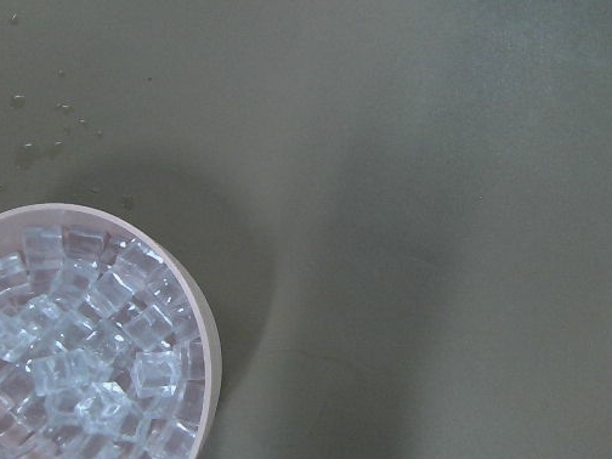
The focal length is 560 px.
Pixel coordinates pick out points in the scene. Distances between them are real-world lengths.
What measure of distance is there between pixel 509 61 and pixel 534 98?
3.2 centimetres

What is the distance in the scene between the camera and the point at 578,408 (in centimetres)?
35.1

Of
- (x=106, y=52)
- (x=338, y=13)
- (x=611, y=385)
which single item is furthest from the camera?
(x=106, y=52)

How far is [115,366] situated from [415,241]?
0.688 feet

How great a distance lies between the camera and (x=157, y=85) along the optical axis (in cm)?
43.6

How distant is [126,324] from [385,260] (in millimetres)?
173

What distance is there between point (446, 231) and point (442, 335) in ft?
0.23

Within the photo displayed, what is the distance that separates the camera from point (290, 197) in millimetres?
405

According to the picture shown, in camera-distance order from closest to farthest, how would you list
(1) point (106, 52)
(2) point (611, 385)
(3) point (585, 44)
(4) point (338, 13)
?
(2) point (611, 385), (3) point (585, 44), (4) point (338, 13), (1) point (106, 52)

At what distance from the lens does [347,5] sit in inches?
16.19

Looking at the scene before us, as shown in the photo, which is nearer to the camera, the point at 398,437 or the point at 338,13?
the point at 398,437

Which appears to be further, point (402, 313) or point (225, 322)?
point (225, 322)

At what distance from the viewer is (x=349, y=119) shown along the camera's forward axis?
402 millimetres

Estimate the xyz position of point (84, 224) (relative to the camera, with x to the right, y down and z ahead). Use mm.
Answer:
(-135, -3, 352)

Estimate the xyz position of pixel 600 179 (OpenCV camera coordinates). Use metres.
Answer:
(0.196, -0.034, 0.363)

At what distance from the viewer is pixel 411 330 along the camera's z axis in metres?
0.38

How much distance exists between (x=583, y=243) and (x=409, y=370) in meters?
0.14

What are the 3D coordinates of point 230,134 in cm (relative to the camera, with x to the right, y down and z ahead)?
(-5.6, -7.1, 42.0)

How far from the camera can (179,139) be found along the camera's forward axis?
428mm

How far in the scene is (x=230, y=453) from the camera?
39.5 cm

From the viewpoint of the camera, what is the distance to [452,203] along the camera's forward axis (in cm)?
38.1

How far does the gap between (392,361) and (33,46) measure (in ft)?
1.22

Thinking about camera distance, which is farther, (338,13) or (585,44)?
(338,13)
